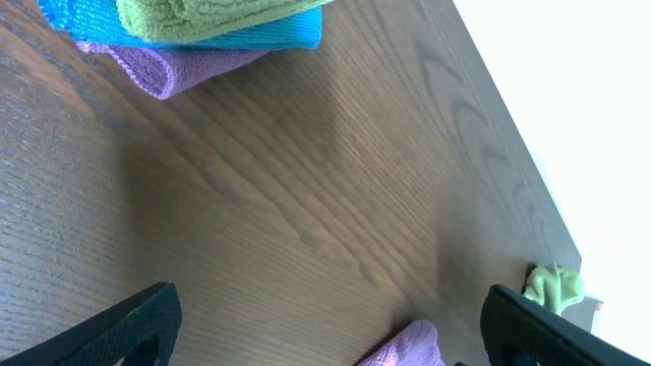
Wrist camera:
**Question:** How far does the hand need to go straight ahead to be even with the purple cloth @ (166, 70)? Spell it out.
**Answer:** One hundred two millimetres

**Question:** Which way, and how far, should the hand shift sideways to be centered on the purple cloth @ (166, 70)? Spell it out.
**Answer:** Left by eighty-one millimetres

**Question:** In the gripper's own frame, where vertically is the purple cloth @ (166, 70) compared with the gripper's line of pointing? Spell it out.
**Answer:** Up by fifty-one millimetres

